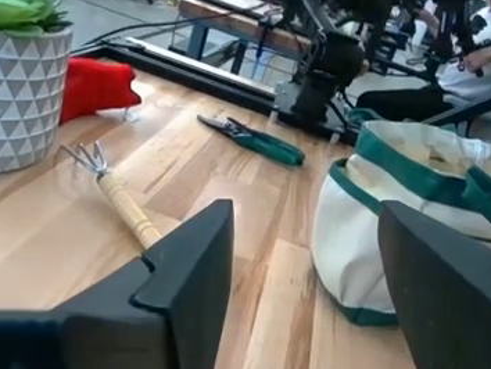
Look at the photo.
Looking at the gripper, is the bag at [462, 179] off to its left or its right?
right
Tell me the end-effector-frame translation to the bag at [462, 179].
right 4.9 inches / down 2.7 inches / forward 7.3 inches
